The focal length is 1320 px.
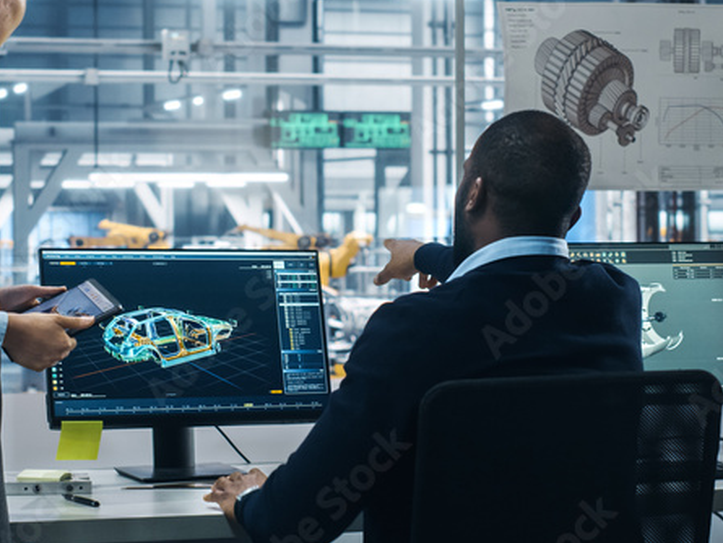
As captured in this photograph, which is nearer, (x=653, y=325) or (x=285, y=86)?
(x=653, y=325)

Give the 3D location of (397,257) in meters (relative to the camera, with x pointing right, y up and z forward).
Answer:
(0.07, 0.03, 2.57)

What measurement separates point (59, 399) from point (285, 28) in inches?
445

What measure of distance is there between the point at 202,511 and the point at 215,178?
9.43 metres

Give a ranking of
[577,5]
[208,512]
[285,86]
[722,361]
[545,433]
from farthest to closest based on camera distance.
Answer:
[285,86], [577,5], [722,361], [208,512], [545,433]

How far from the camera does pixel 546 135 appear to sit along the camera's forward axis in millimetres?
1751

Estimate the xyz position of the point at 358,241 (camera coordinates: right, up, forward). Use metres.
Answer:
(-0.02, 0.16, 6.84)

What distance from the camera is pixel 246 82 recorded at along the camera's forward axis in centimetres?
936

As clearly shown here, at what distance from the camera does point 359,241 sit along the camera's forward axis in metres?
7.21

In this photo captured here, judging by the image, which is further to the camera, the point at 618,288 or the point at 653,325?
the point at 653,325

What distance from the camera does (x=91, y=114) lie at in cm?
1598

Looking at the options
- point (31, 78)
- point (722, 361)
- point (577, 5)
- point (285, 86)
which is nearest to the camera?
point (722, 361)

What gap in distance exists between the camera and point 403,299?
1636 mm

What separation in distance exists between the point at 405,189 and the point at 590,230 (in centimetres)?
522

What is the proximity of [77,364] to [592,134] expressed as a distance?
4.75 feet

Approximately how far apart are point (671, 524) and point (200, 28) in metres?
13.2

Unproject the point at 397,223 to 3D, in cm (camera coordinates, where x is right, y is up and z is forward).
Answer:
(38, 51, 1401)

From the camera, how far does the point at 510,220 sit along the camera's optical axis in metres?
1.73

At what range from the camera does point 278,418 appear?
2.38 meters

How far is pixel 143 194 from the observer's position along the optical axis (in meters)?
11.1

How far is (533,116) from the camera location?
5.88ft

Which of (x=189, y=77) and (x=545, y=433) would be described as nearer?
(x=545, y=433)

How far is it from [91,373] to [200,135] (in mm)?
9911
